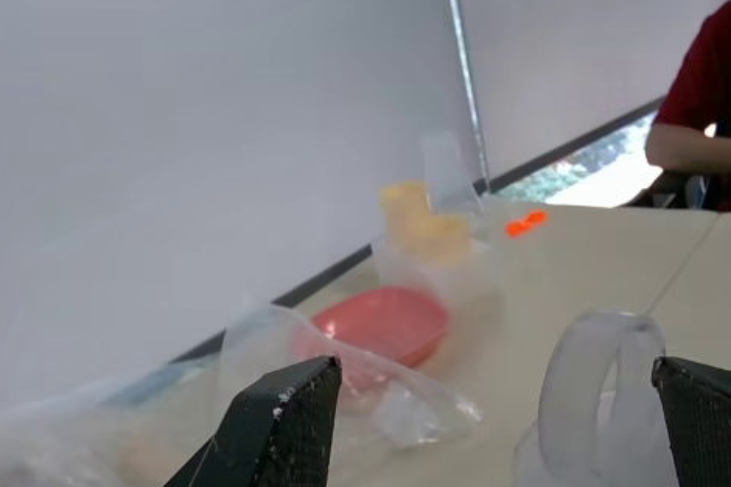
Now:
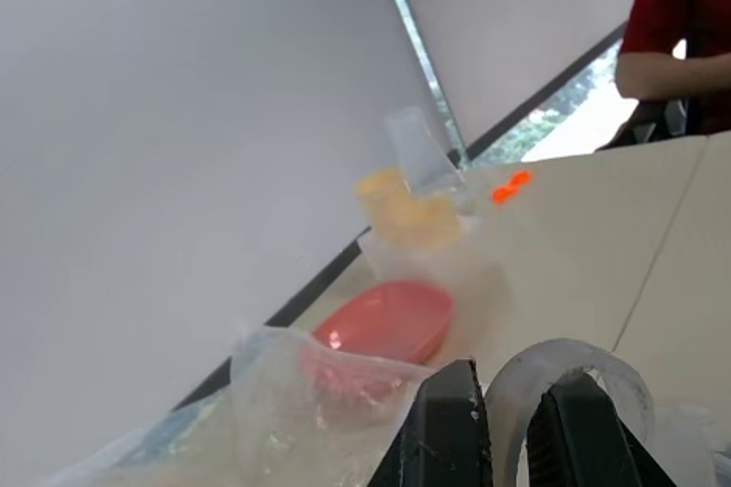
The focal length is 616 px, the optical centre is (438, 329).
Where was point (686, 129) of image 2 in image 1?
[703, 205]
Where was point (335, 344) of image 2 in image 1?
[330, 333]
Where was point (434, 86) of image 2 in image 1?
[474, 118]
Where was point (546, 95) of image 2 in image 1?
[575, 147]
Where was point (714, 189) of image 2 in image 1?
[715, 261]
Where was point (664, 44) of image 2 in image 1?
[697, 122]
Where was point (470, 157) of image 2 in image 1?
[492, 191]
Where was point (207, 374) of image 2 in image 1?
[198, 342]
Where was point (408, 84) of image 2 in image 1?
[450, 111]
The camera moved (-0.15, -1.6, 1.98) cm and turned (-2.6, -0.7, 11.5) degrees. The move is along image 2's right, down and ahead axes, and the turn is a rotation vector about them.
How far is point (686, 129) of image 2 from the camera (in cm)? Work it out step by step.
Match in image 1: (703, 205)
Lens distortion: small
With the camera's turn undone = (703, 205) rotated by (2.6, 0.7, -11.5) degrees = (682, 123)
Disparity in y = 123 - 129 = -6 px, too small to triangulate
Estimated depth ~ 120.3 cm
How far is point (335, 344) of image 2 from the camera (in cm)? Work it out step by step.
Match in image 1: (330, 333)
Lens distortion: small
With the camera's turn undone = (330, 333) rotated by (2.6, 0.7, -11.5) degrees = (338, 326)
Disparity in y = 326 - 344 = -18 px
Pixels from centre = 326 - 329 = -3 px
Depth = (focal length * move down - pixels from centre * move ahead) / disparity = (616 * (-1.6) - (-3) * 1.98) / (-18) = (-985.6 - (-5.94)) / (-18) = -979.66 / (-18) = 54.4 cm
